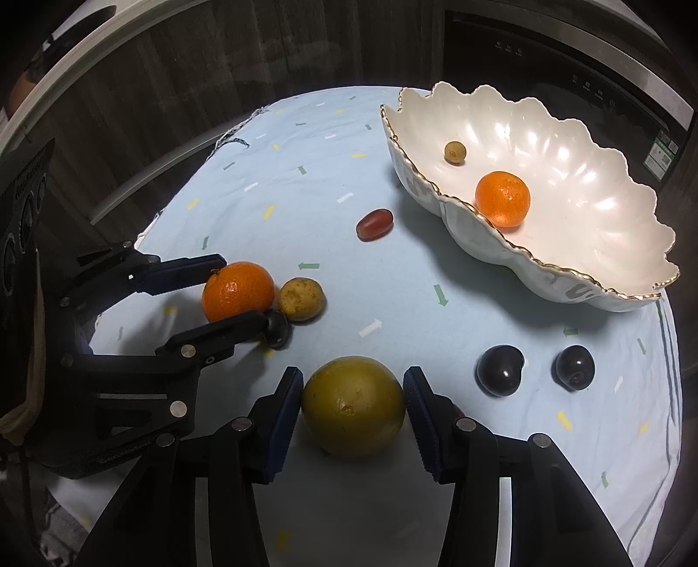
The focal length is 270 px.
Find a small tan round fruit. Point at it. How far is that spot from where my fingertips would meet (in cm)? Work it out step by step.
Where the fingertips would meet: at (354, 374), depth ≈ 12.9 cm
Small tan round fruit: at (301, 298), depth ≈ 14.8 cm
Ahead = object depth − fingertip depth = 14.8 − 12.9 = 1.9 cm
Right of the fingertips ≈ -3.0 cm
Down from the fingertips ≈ -3.8 cm
Distance = √(ahead² + right² + down²) = √(1.9² + (-3.0)² + (-3.8)²) = 5.2 cm
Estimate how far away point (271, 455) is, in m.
0.066
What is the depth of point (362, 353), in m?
0.149
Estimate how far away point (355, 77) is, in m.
0.478
